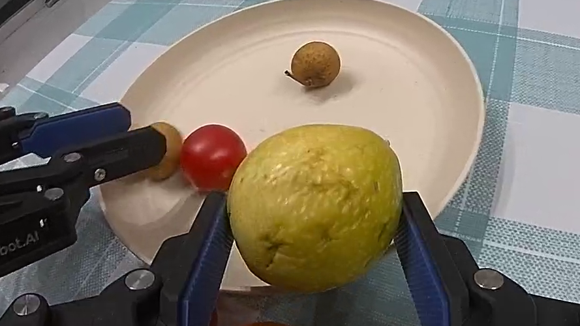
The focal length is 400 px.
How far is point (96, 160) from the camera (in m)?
0.14
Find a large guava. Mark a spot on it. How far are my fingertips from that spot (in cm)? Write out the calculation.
Where the fingertips would meet: at (317, 217), depth ≈ 12.9 cm
Large guava: at (314, 197), depth ≈ 9.4 cm
Ahead = object depth − fingertip depth = 9.4 − 12.9 = -3.5 cm
Right of the fingertips ≈ -0.1 cm
Down from the fingertips ≈ -1.5 cm
Straight-line distance = √(ahead² + right² + down²) = √((-3.5)² + (-0.1)² + (-1.5)²) = 3.8 cm
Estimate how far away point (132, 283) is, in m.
0.07
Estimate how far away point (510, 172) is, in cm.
16.7
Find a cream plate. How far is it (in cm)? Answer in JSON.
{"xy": [405, 83], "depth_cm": 21.5}
